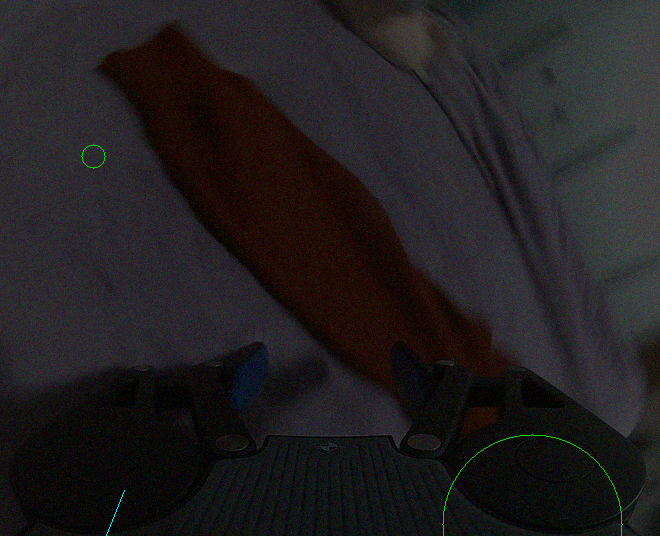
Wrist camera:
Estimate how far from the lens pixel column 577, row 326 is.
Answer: 619 mm from the camera.
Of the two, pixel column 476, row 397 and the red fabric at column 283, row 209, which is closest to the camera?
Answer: It's pixel column 476, row 397.
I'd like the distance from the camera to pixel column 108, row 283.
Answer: Depth: 110 mm.
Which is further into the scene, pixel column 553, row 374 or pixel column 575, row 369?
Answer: Pixel column 575, row 369 is farther.
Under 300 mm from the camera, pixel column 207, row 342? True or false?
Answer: True.
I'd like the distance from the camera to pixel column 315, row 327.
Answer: I'd estimate 170 mm.
